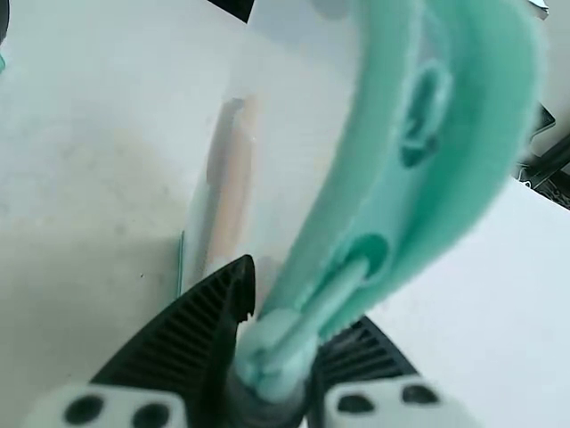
Looking through the camera, point (479,242) is about 12.9 inches away.
Looking through the camera, point (440,277) is about 11.6 inches away.
Looking through the camera, point (16,347) is about 7.2 inches away.
Looking through the camera, point (61,289) is about 8.2 inches away.
Looking through the camera, point (183,209) is about 10.2 inches away.
Looking through the camera, point (89,235) is about 9.0 inches away.
